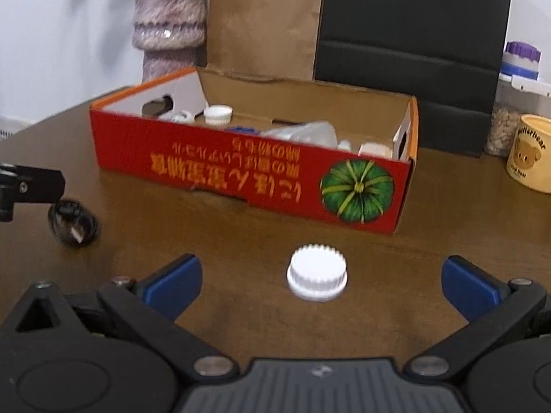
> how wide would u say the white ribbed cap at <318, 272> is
4.1 centimetres.
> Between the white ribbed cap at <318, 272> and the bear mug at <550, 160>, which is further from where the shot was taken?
The bear mug.
